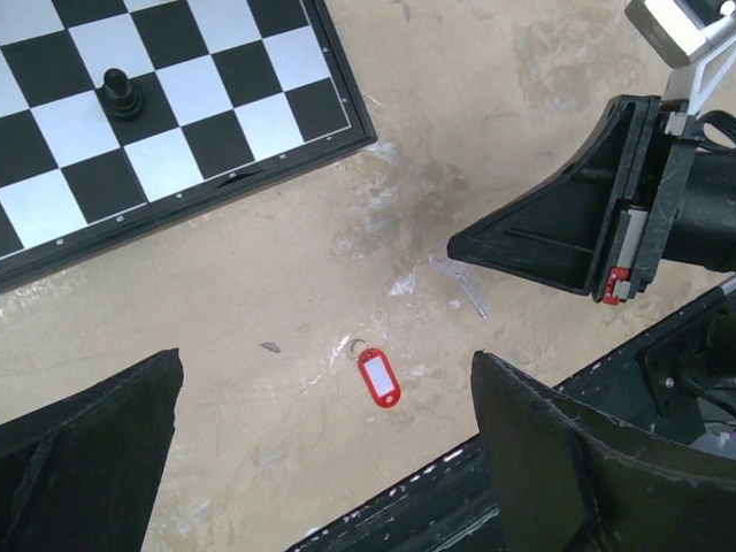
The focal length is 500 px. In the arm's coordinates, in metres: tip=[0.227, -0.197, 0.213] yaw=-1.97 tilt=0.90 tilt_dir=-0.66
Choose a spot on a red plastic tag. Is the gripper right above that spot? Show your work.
Red plastic tag: pixel (374, 362)
Spot straight below the gripper: (244, 317)
Offset right in the image: about 0.096 m
Offset up in the image: about -0.034 m
Image right, in the arm's axes = (cos(yaw), sin(yaw)) = (cos(-1.97), sin(-1.97)) = (-0.389, -0.921)
Image up, in the arm's axes = (-sin(yaw), cos(yaw)) = (0.921, -0.389)
Move = offset right * image right + offset up * image up = 0.096 * (-0.389, -0.921) + (-0.034) * (0.921, -0.389) = (-0.069, -0.075) m
Goal = tip + move = (0.227, -0.197) + (-0.069, -0.075) = (0.158, -0.272) m
Length of the move = sqrt((-0.069)^2 + (-0.075)^2) = 0.102 m
Lined up (within 0.02 m)? 0.102 >= 0.02, so no
